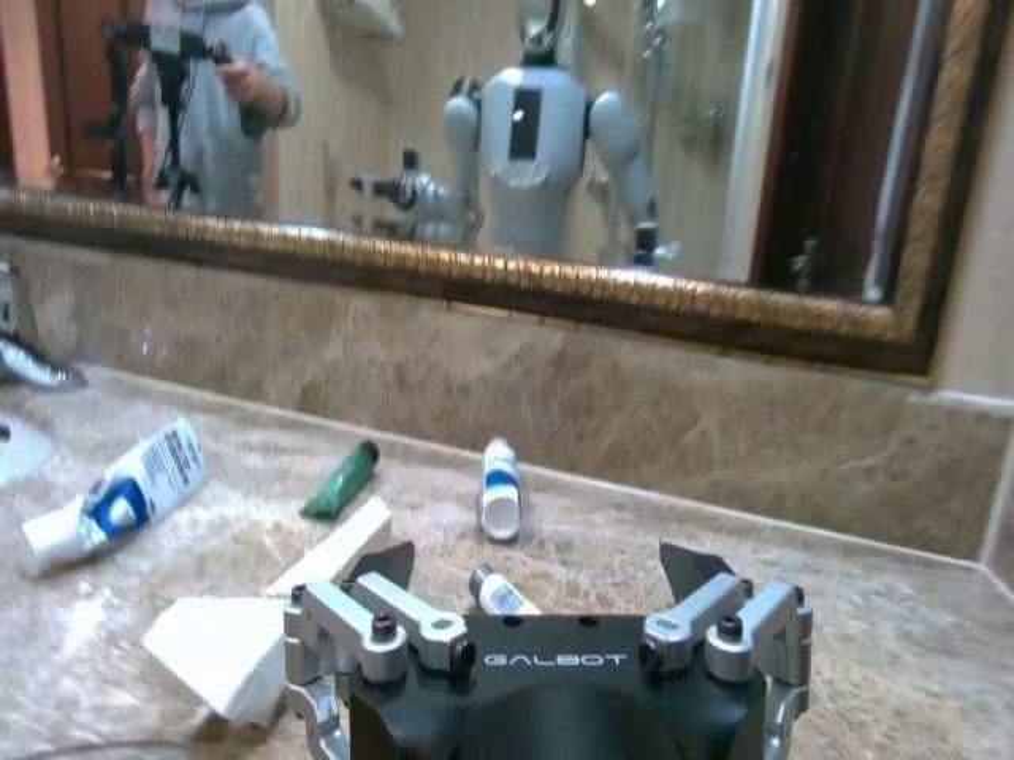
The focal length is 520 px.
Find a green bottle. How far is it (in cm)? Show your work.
Pixel: (339, 490)
Endpoints: (314, 518), (376, 448)
Size in the image = √((376 − 314)² + (518 − 448)²) = 94 px
True size ≈ 9.0 cm
Distance = focal length × true size ÷ size in the image = 520 × 9.0 ÷ 94 = 49.8 cm
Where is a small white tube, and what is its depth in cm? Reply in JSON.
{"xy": [160, 474], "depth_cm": 43.6}
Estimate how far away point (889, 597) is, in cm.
43.7
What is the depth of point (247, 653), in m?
0.261
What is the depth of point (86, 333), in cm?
71.6
